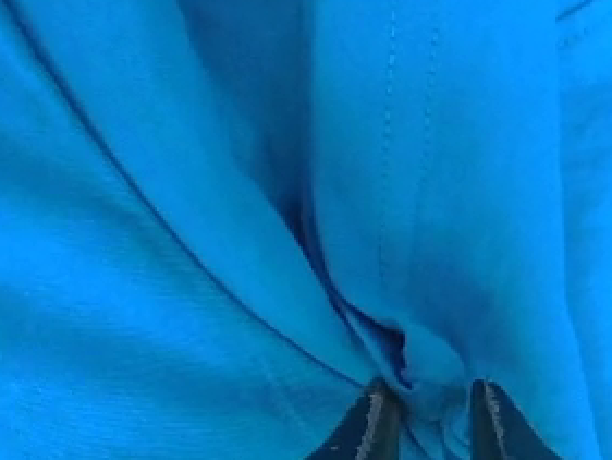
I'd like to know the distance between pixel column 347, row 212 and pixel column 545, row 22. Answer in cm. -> 4.9
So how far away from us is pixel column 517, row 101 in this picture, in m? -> 0.150
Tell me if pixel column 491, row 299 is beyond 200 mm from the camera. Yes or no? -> no
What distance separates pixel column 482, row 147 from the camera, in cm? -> 14.9
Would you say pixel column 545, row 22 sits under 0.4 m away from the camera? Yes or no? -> yes
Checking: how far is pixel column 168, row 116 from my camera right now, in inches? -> 5.7
